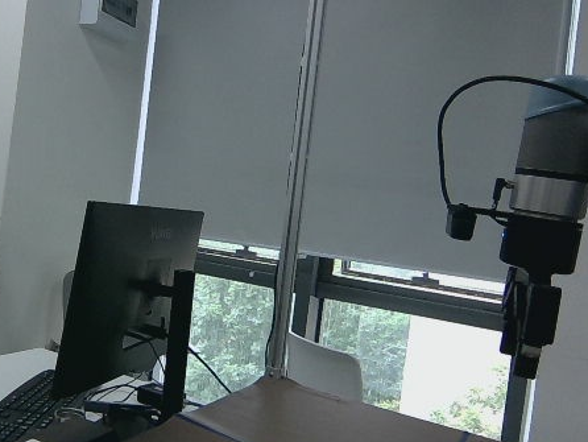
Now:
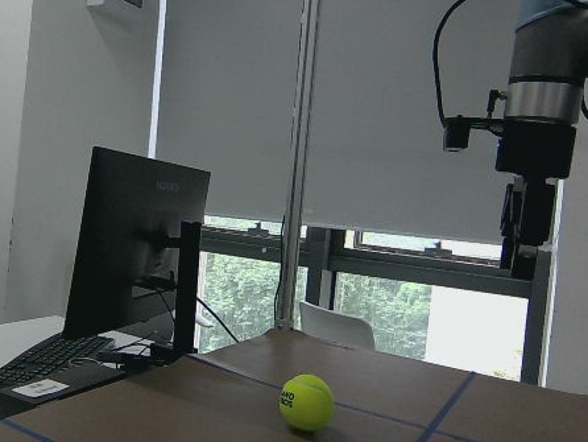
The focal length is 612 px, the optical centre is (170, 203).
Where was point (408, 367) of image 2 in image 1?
[400, 426]
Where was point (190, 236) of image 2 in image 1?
[184, 286]
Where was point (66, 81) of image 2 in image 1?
[57, 100]
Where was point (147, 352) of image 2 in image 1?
[133, 399]
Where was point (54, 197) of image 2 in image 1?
[41, 217]
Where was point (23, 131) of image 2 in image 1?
[11, 151]
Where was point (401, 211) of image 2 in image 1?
[390, 242]
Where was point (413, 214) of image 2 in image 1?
[401, 245]
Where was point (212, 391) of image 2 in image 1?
out of view
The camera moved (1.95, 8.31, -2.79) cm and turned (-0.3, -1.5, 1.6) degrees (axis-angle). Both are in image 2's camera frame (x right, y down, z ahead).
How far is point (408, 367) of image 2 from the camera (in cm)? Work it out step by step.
In image 1: (400, 426)
Lens distortion: small
Without the rotation = (400, 426) rotated by (0.3, 1.5, -1.6) degrees = (424, 418)
Parallax in y = 418 − 367 = 51 px
Pixels from centre = 418 − 203 = 215 px
Depth = (focal length × move down − pixels from centre × move ahead) / parallax = (612 × 8.31 − 215 × (-2.79)) / 51 = (5085.72 − (-599.85)) / 51 = 5685.57 / 51 = 111.5 cm
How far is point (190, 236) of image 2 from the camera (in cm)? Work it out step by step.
In image 1: (184, 286)
Lens distortion: small
Without the rotation = (184, 286) rotated by (0.3, 1.5, -1.6) degrees = (202, 282)
Parallax in y = 282 − 236 = 46 px
Pixels from centre = 282 − 203 = 79 px
Depth = (focal length × move down − pixels from centre × move ahead) / parallax = (612 × 8.31 − 79 × (-2.79)) / 46 = (5085.72 − (-220.41)) / 46 = 5306.13 / 46 = 115.4 cm
